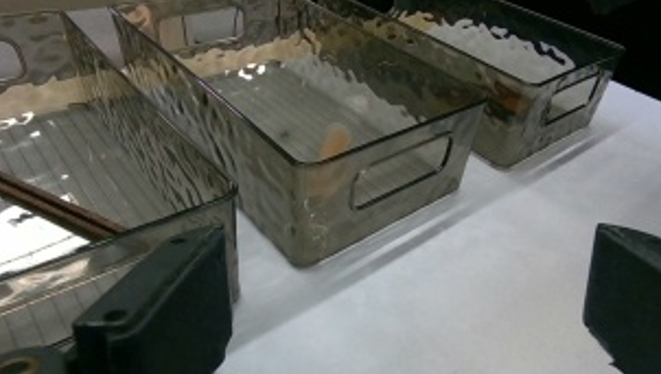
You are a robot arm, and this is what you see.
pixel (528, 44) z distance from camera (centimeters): 47.9
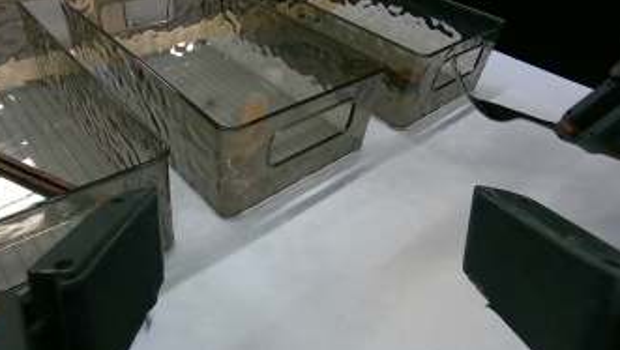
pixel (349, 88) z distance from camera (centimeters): 28.8
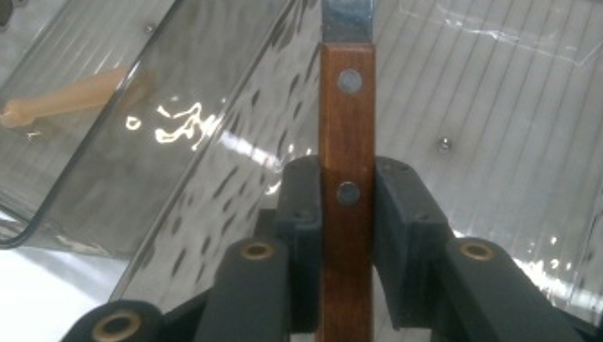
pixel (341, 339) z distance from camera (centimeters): 8.9
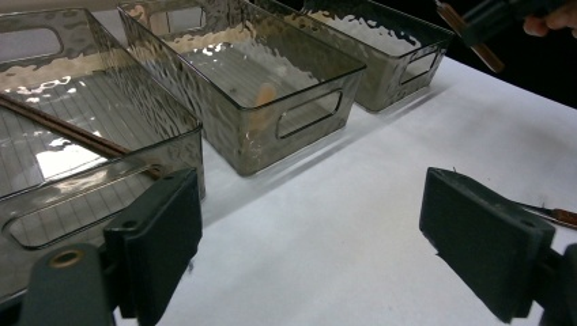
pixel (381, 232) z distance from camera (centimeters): 24.6
